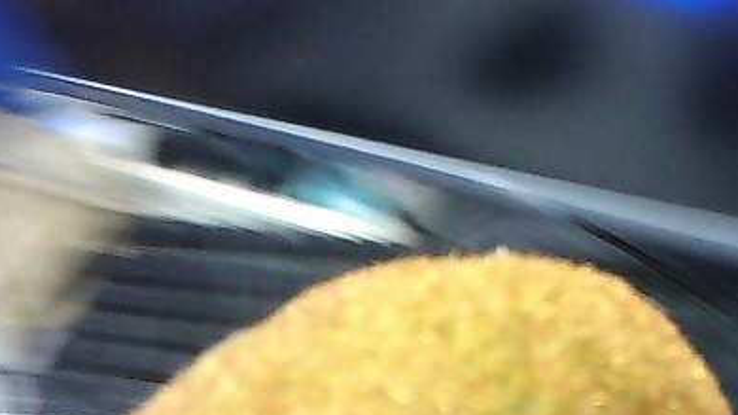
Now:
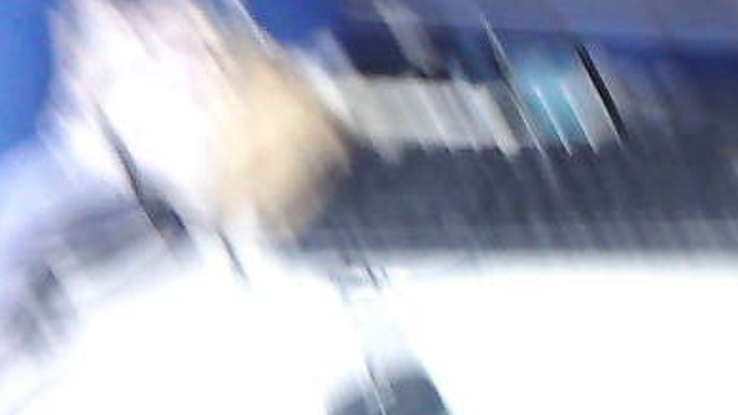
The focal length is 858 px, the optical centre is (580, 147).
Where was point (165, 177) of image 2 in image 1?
out of view
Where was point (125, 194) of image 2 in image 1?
out of view
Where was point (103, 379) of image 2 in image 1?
out of view
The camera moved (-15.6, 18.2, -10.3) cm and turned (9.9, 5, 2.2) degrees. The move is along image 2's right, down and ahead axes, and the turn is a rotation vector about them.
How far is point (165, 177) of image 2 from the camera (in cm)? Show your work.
In image 1: out of view, so can't triangulate
Depth ≈ 57.7 cm
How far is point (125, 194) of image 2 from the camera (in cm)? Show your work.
In image 1: out of view, so can't triangulate
Depth ≈ 59.0 cm
